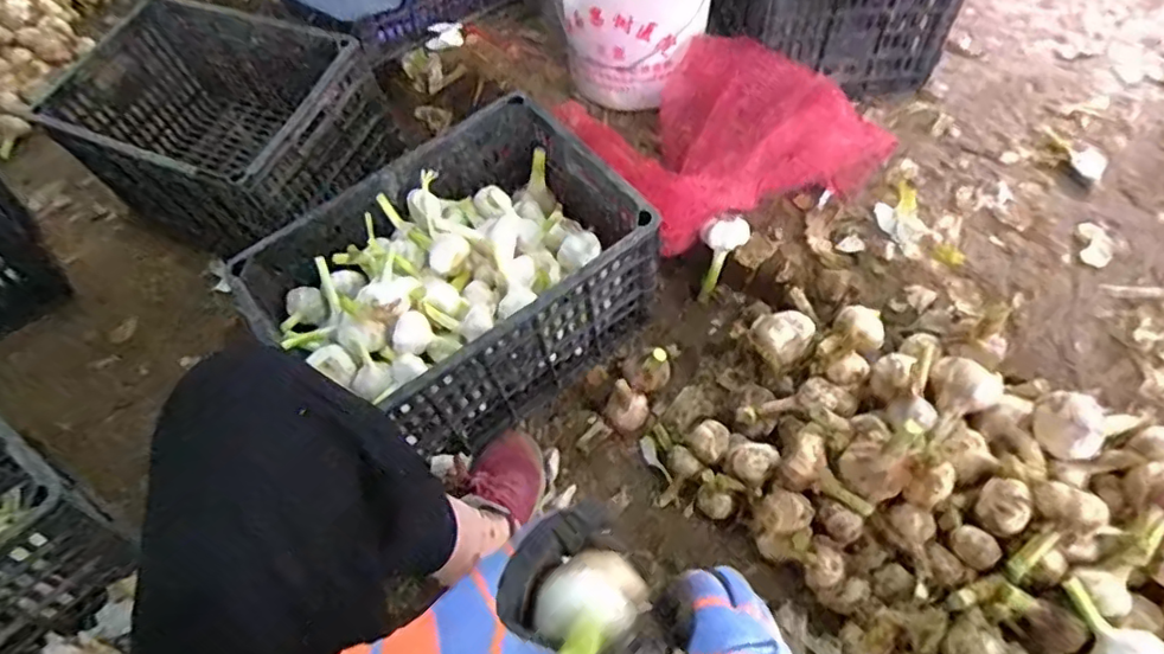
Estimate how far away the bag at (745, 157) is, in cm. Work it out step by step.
Edge pixels: (661, 253), (895, 137)
Actual size ≈ 37.5 cm
Apparent size = √((895 − 661)² + (253 − 137)²) = 261 px
Focal length ≈ 670 px
Distance = focal length × actual size / apparent size = 670 × 37.5 / 261 = 96.3 cm
